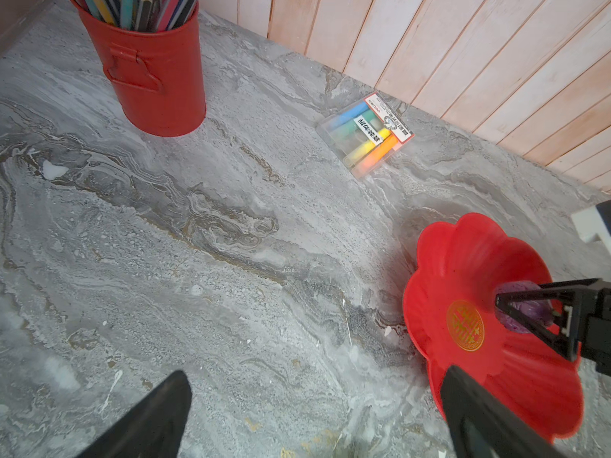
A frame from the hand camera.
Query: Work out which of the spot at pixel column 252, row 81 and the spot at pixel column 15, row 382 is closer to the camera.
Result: the spot at pixel column 15, row 382
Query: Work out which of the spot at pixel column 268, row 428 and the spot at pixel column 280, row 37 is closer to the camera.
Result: the spot at pixel column 268, row 428
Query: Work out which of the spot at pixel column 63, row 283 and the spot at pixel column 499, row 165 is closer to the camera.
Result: the spot at pixel column 63, row 283
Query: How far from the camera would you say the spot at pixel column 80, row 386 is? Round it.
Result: 21 cm
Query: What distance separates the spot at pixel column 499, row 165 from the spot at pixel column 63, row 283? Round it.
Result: 63 cm
